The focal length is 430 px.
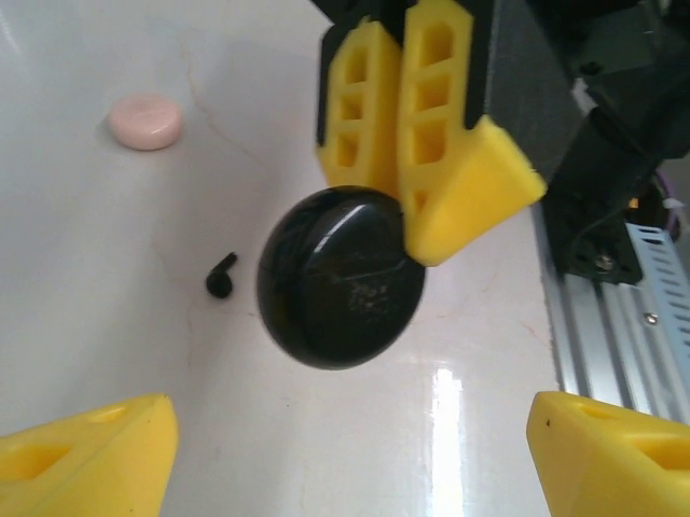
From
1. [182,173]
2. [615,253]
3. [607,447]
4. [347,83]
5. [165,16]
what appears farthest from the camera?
[165,16]

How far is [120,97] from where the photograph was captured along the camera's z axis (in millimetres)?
334

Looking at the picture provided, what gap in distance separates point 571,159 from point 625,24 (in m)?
0.25

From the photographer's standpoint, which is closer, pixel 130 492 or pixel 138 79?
pixel 130 492

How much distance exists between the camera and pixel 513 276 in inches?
12.05

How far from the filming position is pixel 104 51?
363 mm

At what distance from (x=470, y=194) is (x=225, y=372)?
0.572 feet

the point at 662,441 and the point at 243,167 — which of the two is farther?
the point at 243,167

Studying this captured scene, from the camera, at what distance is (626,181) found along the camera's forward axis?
1.053 feet

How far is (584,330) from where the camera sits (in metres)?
0.29

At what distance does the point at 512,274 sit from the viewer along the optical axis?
1.008 feet

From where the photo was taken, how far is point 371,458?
0.707 feet

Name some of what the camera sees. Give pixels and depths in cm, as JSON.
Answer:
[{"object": "black case", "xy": [341, 280], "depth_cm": 9.8}]

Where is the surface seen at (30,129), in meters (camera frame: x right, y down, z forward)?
(-0.223, -0.089, 0.297)

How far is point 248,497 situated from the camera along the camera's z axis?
7.68 inches

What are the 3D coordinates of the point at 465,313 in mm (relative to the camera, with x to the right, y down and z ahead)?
(78, 38, 279)

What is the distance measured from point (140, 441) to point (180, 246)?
0.20m

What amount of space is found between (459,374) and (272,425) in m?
0.11
